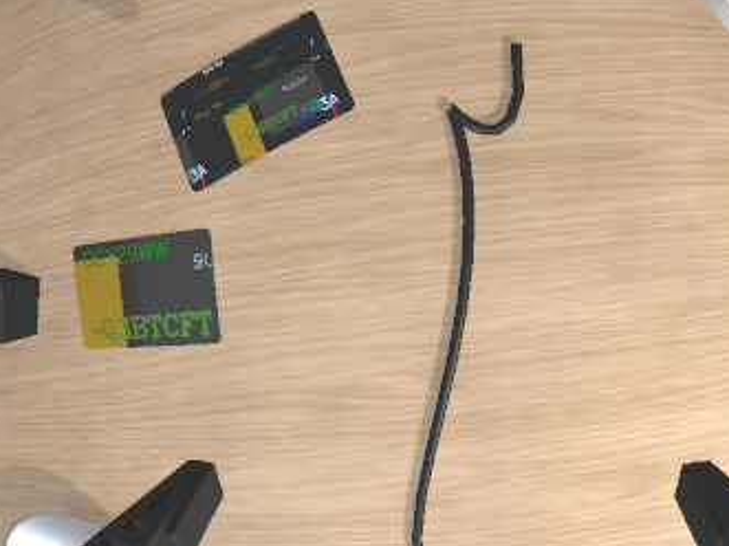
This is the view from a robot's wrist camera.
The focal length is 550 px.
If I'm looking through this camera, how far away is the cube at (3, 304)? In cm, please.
about 24.9 cm
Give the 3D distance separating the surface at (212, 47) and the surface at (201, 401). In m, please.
about 0.171 m
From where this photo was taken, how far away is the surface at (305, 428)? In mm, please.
about 253 mm
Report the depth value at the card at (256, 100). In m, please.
about 0.245 m
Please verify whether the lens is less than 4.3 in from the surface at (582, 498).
no
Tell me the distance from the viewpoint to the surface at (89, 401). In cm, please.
about 27.7 cm
